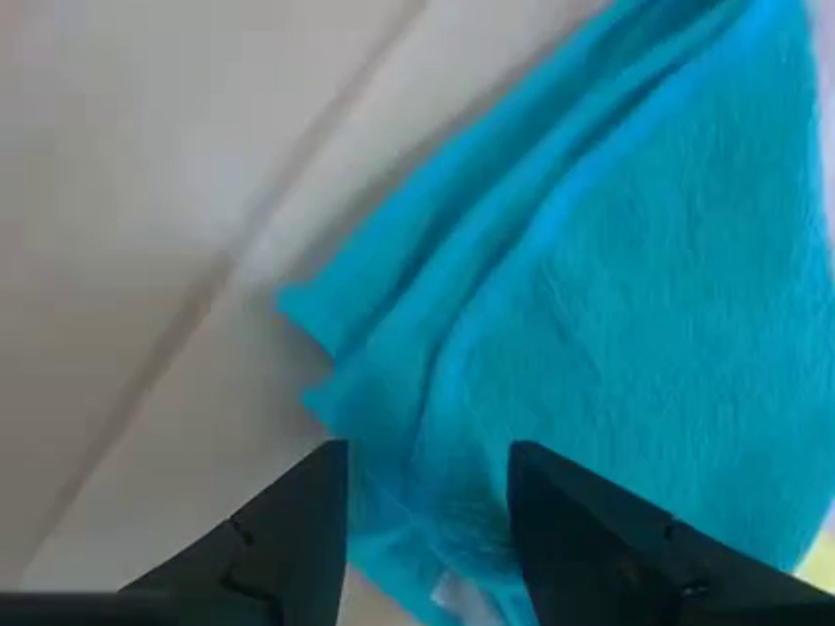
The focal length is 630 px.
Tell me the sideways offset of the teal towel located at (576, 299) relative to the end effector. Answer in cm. right by 3.4
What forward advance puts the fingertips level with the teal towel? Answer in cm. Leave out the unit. 3.5
